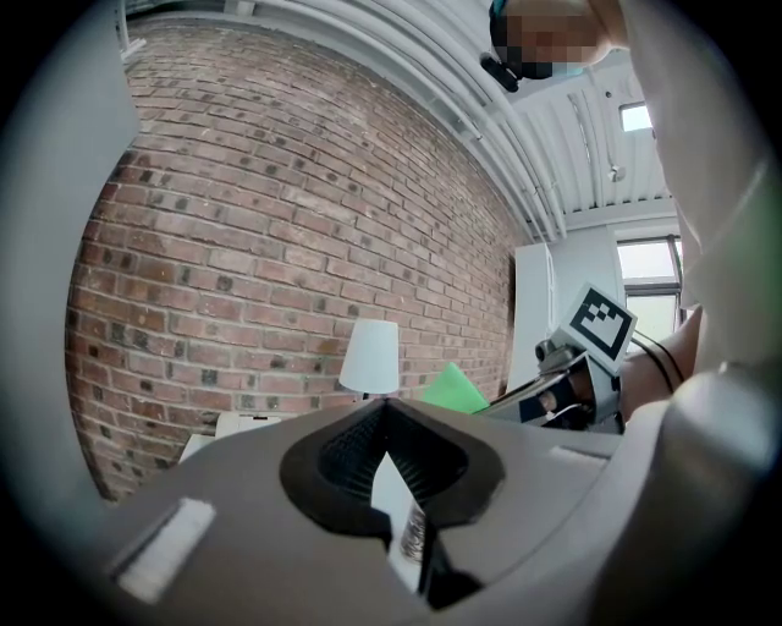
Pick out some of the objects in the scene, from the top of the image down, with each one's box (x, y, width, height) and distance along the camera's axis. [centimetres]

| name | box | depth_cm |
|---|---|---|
| white cabinet | [508, 243, 50, 148] | 117.9 |
| white table lamp | [338, 319, 62, 77] | 42.3 |

